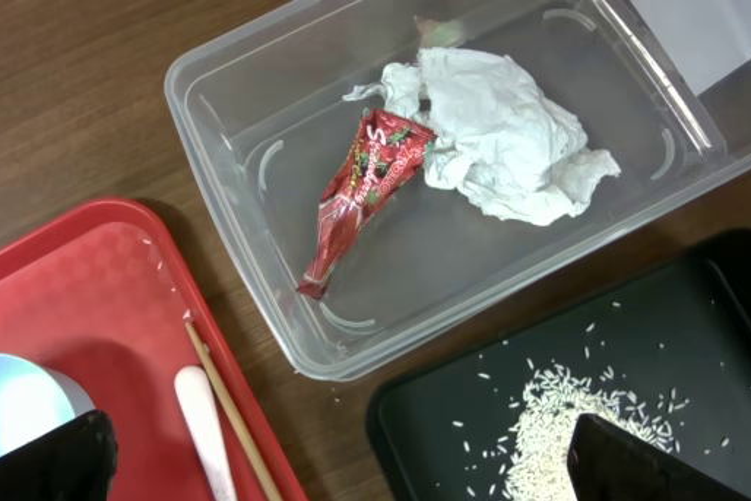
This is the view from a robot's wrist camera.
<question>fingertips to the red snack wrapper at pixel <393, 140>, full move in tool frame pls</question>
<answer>Right 0.033 meters, then up 0.013 meters, then forward 0.250 meters.</answer>
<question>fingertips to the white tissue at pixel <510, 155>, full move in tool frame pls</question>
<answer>Right 0.097 meters, then up 0.013 meters, then forward 0.204 meters.</answer>
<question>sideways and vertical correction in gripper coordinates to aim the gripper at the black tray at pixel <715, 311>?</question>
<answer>Right 0.246 meters, then down 0.088 meters.</answer>
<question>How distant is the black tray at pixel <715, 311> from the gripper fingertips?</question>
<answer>0.329 meters.</answer>
